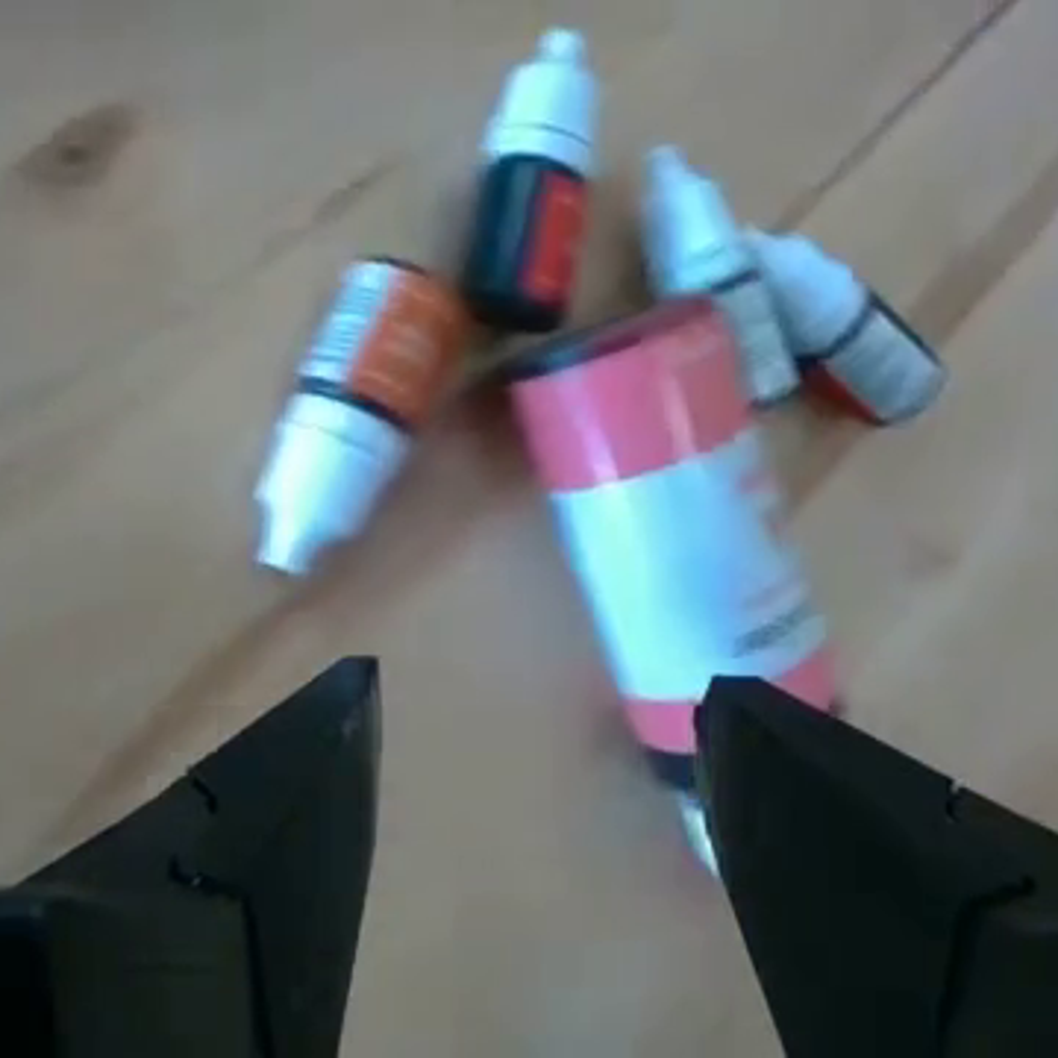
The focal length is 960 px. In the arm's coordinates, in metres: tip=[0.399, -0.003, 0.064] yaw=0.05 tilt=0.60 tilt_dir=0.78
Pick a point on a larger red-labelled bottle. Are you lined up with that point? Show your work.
Larger red-labelled bottle: at (668, 542)
Where the gripper would land if lowered vertically: (379, 667)
Gap right in the picture ≈ 0.033 m
Gap up in the picture ≈ 0.019 m
Picture right, in the arm's axes = (cos(yaw), sin(yaw)) = (cos(0.05), sin(0.05)) = (0.999, 0.050)
Picture up, in the arm's axes = (-sin(yaw), cos(yaw)) = (-0.050, 0.999)
Move = gap right × picture right + gap up × picture up = 0.033 × (0.999, 0.050) + 0.019 × (-0.050, 0.999) = (0.032, 0.021) m
Goal = tip + move = (0.399, -0.003) + (0.032, 0.021) = (0.431, 0.018) m
Distance to move = √(0.032² + 0.021²) = 0.038 m
Lined up (within 0.02 m)? 0.038 ≥ 0.02, so no
